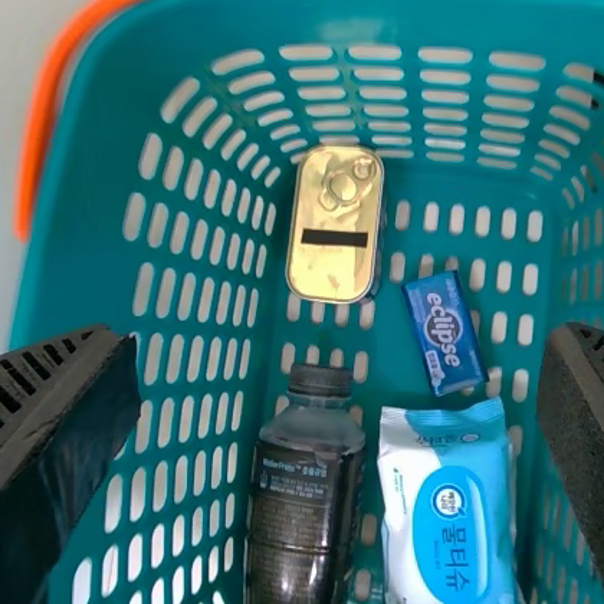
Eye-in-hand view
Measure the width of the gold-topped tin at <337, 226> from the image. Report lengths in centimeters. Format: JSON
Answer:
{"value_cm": 5.6}
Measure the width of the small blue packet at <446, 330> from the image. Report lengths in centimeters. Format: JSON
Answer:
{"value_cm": 3.5}
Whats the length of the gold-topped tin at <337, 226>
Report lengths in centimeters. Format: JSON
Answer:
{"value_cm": 9.9}
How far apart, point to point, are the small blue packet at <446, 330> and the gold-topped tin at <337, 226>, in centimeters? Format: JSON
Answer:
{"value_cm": 9.6}
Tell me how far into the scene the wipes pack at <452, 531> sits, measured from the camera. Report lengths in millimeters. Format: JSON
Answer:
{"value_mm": 321}
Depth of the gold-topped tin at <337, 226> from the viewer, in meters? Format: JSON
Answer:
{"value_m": 0.353}
